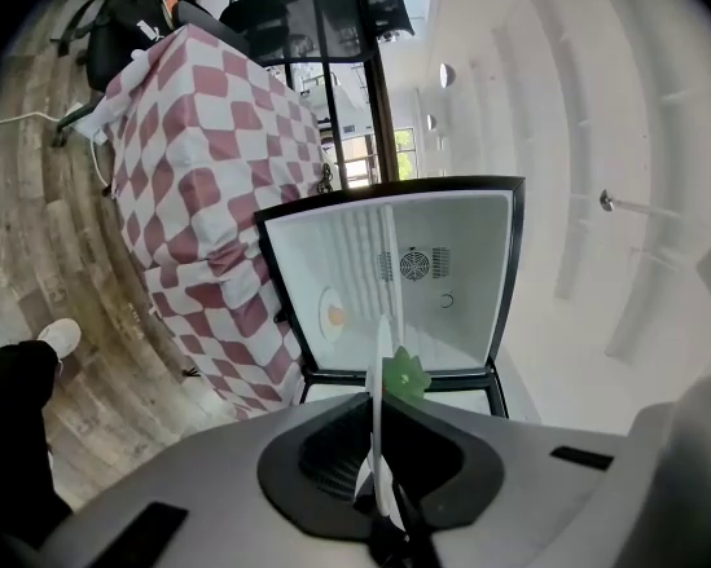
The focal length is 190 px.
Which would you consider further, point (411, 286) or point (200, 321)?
point (411, 286)

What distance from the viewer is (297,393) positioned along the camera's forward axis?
0.433 m

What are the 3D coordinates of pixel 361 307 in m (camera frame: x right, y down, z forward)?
(0.020, 0.073, 0.611)

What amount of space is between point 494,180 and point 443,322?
15.87 inches

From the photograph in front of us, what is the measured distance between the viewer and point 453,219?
0.442 m

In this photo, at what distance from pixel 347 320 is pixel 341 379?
22.8 centimetres

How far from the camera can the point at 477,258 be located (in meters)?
0.375

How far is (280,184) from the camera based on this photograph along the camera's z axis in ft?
1.460

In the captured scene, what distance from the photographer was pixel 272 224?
33.6 cm

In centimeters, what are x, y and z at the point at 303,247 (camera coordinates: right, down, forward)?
(-11.7, -8.2, 43.7)

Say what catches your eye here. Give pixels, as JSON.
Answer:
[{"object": "plate", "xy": [380, 397]}]

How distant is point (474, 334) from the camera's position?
406mm

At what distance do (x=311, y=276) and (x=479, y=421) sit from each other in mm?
441

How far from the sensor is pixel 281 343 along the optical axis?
1.361 ft

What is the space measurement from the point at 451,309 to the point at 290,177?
0.591 meters

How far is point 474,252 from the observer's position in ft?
1.263

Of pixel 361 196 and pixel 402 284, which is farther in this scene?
pixel 402 284

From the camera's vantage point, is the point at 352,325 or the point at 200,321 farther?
the point at 352,325
